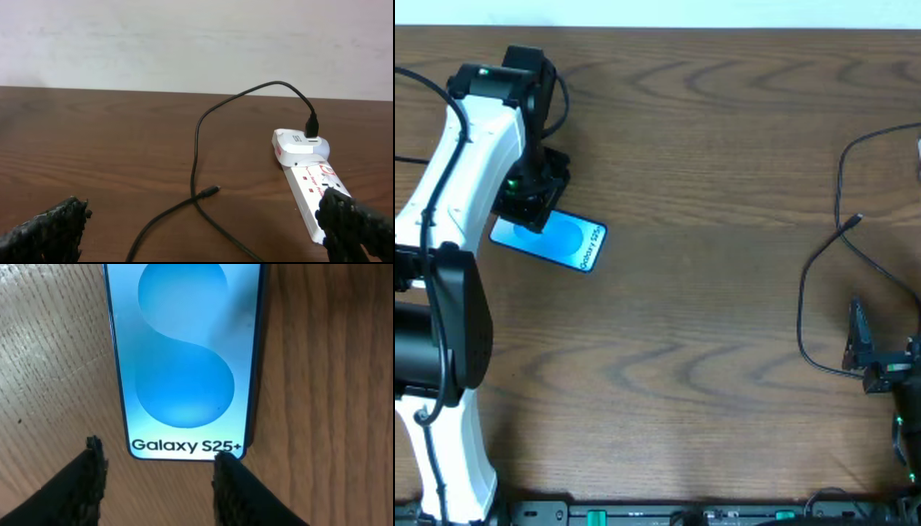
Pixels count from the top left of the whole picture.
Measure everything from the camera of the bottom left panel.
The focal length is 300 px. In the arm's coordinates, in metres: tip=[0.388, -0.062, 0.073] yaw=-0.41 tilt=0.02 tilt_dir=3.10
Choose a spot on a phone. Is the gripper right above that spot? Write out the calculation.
Phone: at (184, 335)
Spot straight below the gripper: (160, 363)
Error right in the image ≈ 0.013 m
Error up in the image ≈ 0.016 m
Image right, in the arm's axes = (cos(yaw), sin(yaw)) = (cos(-0.41), sin(-0.41)) = (0.917, -0.399)
Image up, in the arm's axes = (-sin(yaw), cos(yaw)) = (0.399, 0.917)
Move = error right × image right + error up × image up = 0.013 × (0.917, -0.399) + 0.016 × (0.399, 0.917) = (0.018, 0.009) m
Goal = tip + move = (0.388, -0.062) + (0.018, 0.009) = (0.406, -0.053) m
Length of the move = √(0.018² + 0.009²) = 0.02012 m
Lined up (within 0.02 m)? 0.02012 ≥ 0.02, so no
